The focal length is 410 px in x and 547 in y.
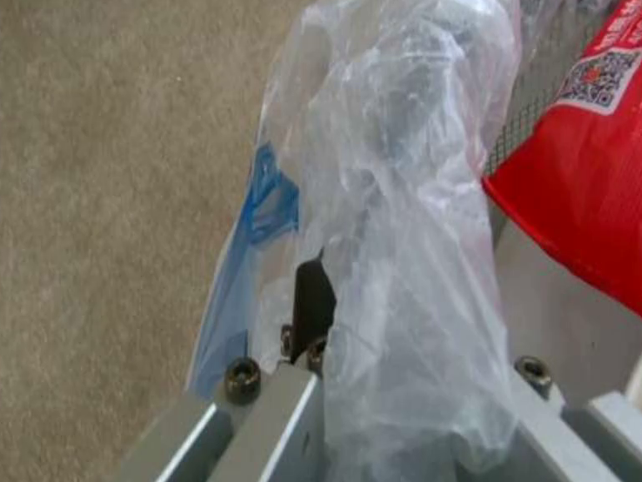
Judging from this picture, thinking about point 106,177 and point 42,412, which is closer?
point 42,412

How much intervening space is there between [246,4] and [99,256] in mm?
304

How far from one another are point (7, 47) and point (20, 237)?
7.50 inches

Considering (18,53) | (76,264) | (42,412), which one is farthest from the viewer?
(18,53)

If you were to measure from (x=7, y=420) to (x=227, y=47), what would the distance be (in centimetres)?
37.0

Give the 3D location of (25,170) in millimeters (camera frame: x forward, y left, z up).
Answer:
(415, 303, 55)

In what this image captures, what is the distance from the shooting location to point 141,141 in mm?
443

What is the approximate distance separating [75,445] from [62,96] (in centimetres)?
28.6

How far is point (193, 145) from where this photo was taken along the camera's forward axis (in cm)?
45.0

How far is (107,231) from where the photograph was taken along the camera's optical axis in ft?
1.32

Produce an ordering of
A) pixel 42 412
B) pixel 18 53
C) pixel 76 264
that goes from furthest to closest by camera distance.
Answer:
pixel 18 53 > pixel 76 264 > pixel 42 412

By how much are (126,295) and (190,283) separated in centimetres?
5.9

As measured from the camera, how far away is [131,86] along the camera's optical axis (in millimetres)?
466

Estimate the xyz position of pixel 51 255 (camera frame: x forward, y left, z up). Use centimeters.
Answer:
(38.8, 26.0, -1.1)

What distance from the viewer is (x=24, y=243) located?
38.9 cm

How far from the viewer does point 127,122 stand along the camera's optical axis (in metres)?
0.45

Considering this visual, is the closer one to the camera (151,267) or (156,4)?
(151,267)

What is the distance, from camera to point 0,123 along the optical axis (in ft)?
1.41

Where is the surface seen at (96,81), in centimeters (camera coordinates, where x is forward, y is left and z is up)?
(46.3, 25.5, 13.6)

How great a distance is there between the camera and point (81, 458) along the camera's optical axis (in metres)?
0.34

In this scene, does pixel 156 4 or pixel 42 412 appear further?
pixel 156 4

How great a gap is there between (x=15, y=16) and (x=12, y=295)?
0.27 metres

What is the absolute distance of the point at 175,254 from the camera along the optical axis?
15.92 inches
